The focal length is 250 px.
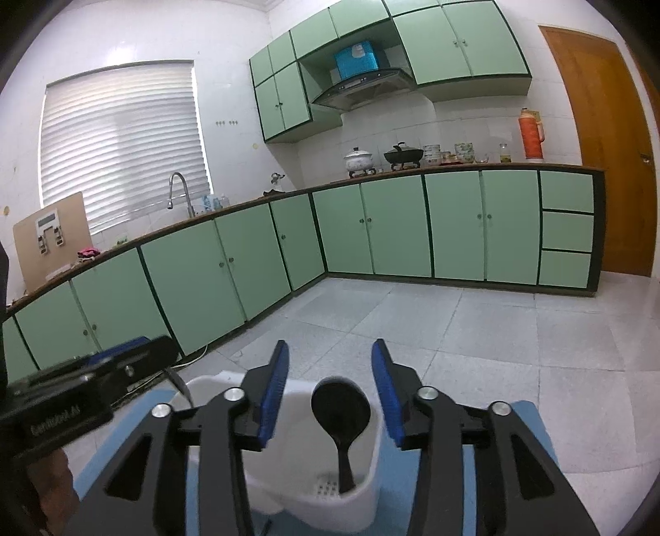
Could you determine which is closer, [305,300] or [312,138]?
[305,300]

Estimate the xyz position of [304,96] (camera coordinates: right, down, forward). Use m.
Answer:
(-0.219, -1.546, 1.709)

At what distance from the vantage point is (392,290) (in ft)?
5.639

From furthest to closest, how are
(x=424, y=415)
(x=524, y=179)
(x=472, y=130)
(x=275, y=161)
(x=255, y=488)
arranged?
(x=275, y=161), (x=472, y=130), (x=524, y=179), (x=255, y=488), (x=424, y=415)

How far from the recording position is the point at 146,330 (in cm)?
107.5

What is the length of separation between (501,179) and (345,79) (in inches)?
50.78

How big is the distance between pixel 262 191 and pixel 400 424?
2430 millimetres

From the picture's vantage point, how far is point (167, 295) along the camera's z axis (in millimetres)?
1172

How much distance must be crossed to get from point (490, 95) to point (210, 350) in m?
2.665

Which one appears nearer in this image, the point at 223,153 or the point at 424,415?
the point at 424,415

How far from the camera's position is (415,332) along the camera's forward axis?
1215 millimetres

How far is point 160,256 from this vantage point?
1.127 m

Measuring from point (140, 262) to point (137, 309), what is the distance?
0.245 meters

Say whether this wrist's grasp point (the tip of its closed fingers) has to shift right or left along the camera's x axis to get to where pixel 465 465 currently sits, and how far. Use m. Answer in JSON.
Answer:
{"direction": "right", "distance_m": 0.125}

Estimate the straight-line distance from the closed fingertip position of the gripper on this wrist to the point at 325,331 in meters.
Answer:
1.303

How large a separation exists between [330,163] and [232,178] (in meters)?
0.980

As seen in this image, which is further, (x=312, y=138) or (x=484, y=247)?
(x=312, y=138)

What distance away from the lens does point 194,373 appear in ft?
3.938

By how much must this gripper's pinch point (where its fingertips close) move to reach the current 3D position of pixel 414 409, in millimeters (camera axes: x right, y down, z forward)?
(27, 6, -56)

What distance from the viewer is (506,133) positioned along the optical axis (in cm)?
130.4

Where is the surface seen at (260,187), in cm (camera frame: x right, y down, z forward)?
(-65.9, -87.4, 220.6)

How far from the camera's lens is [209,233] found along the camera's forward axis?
1.337 meters

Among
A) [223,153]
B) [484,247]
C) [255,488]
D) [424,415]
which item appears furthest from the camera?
[223,153]

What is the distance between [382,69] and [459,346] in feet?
5.804

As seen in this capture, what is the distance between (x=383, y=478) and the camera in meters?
0.178

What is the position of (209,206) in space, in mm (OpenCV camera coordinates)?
(-974, -597, 1817)

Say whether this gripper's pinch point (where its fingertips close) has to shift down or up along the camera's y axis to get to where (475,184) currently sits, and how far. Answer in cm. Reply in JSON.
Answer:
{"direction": "up", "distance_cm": 59.4}
